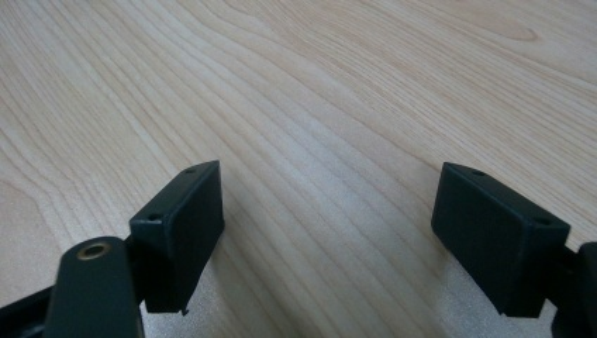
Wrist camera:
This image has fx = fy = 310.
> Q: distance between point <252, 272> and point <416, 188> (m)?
about 0.065 meters
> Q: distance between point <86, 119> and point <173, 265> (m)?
about 0.098 meters
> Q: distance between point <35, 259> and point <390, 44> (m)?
about 0.166 meters
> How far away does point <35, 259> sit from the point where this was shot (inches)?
about 3.9 inches
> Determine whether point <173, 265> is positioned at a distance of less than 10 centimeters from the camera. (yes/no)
yes
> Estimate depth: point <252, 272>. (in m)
about 0.098 meters
